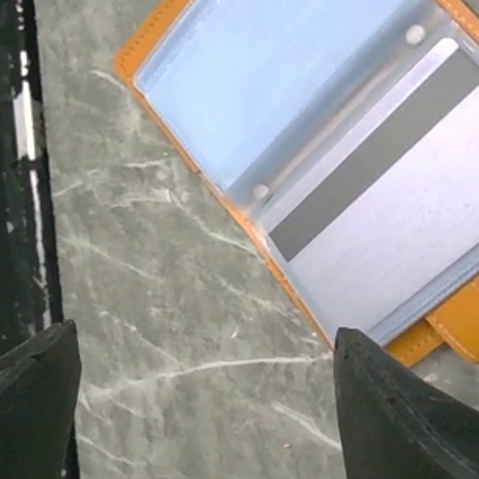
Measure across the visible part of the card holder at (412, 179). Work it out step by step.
Actual size ≈ 10.0 cm
Opposite edges: (253, 240), (477, 22)
Size in the image = √((477 − 253)² + (240 − 22)²) = 313 px
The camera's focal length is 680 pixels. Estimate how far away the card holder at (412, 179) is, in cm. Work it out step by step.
Depth = focal length × actual size ÷ size in the image = 680 × 10.0 ÷ 313 = 21.7 cm
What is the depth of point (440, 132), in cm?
20.1
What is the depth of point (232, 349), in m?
0.261
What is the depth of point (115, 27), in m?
0.276
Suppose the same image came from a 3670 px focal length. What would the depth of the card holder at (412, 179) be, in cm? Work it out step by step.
Depth = focal length × actual size ÷ size in the image = 3670 × 10.0 ÷ 313 = 117.3 cm
